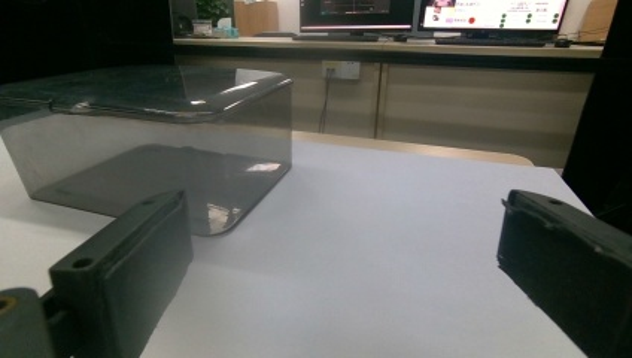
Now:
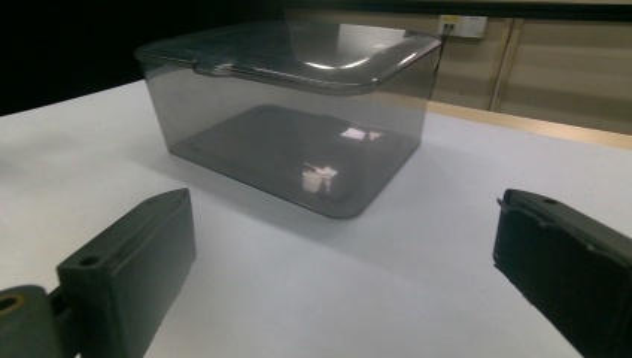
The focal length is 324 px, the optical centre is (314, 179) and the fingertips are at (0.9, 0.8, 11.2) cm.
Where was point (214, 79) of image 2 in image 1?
[74, 117]
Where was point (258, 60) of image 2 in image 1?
[118, 98]
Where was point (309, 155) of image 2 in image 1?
[180, 184]
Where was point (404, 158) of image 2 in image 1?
[276, 180]
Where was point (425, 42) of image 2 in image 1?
[281, 79]
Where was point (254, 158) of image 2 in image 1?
[126, 192]
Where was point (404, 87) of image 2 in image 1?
[266, 117]
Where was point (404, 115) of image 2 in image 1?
[271, 143]
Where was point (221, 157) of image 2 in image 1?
[92, 195]
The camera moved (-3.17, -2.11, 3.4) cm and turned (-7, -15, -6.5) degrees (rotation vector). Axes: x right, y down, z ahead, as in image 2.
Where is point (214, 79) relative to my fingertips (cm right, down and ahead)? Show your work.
Match in image 1: (74, 117)
Lens distortion: small, but the parallax is too slight for a reliable depth
Estimated depth ≈ 24.3 cm
Right of the camera = (x − centre x) × depth ÷ focal length = (214 − 314) × 24.3 ÷ 324 = -7.5 cm
Down from the camera = (y − centre y) × depth ÷ focal length = (79 − 179) × 24.3 ÷ 324 = -7.5 cm
Offset = (right, down, depth) − fingertips = (-7.5, -7.5, 24.3) − (0.9, 0.8, 11.2) = (-8.4, -8.3, 13.1) cm
Would closing now pinch that exact spot? no
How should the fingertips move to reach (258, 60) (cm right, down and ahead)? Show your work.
Match in image 1: (118, 98)
Lens distortion: small
Corrected for the turn = (118, 98) rotated by (7, 15, 6.5) degrees = (226, 50)
Parallax in x = 226 − 258 = -32 px
Pixels from centre = 226 − 314 = -88 px
Depth = (focal length × move right − pixels from centre × move ahead) ÷ parallax = (324 × (-3.17) − (-88) × 3.4) ÷ (-32) = (-1027.08 − (-299.2)) ÷ (-32) = -727.88 ÷ (-32) = 22.7 cm
Right of the camera = (x − centre x) × depth ÷ focal length = (258 − 314) × 22.7 ÷ 324 = -3.9 cm
Down from the camera = (y − centre y) × depth ÷ focal length = (60 − 179) × 22.7 ÷ 324 = -8.3 cm
Offset = (right, down, depth) − fingertips = (-3.9, -8.3, 22.7) − (0.9, 0.8, 11.2) = (-4.8, -9.1, 11.5) cm
Would closing now pinch that exact spot? no
